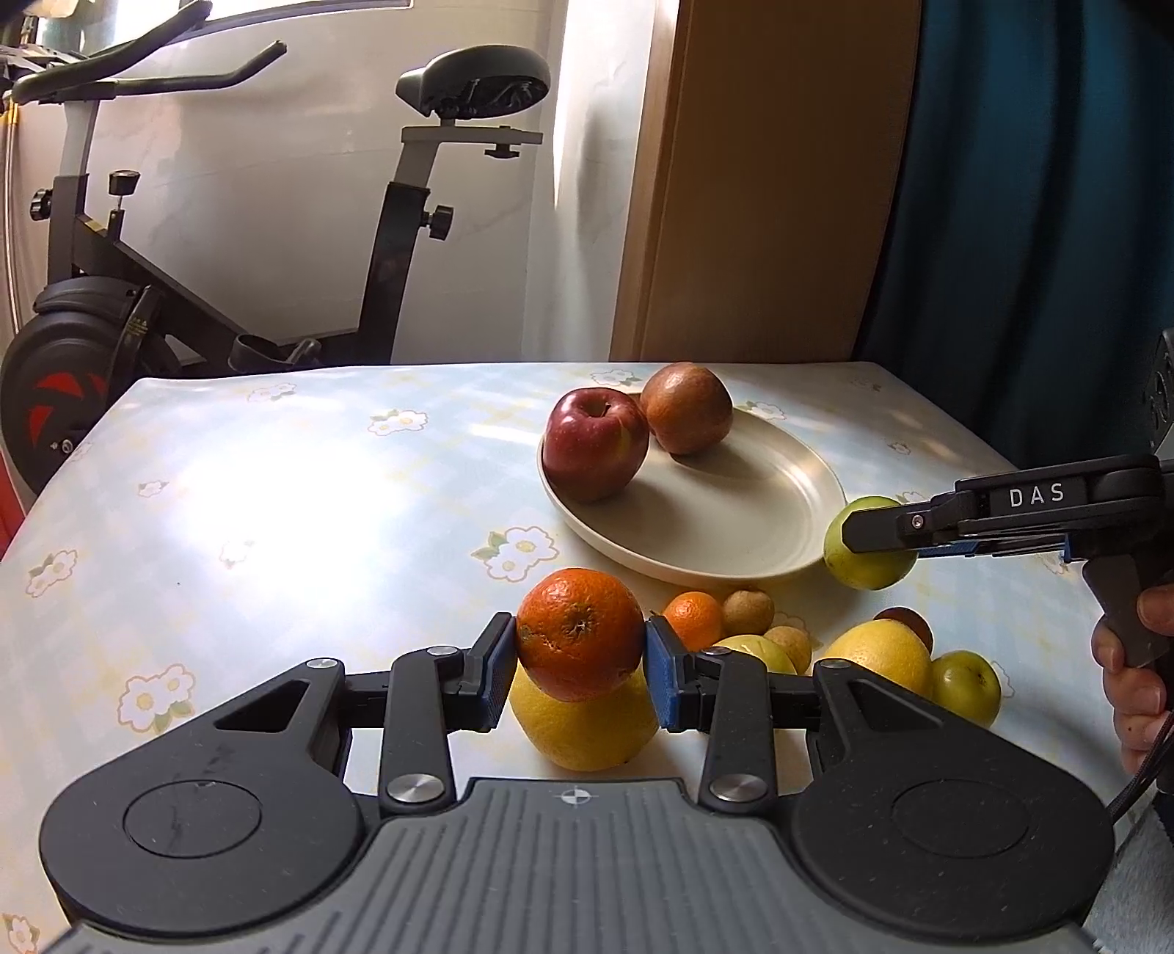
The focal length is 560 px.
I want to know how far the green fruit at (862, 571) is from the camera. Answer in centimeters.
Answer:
22.7 centimeters.
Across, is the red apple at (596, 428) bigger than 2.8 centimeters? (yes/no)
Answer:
Yes.
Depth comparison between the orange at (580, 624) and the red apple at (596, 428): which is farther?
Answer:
The red apple.
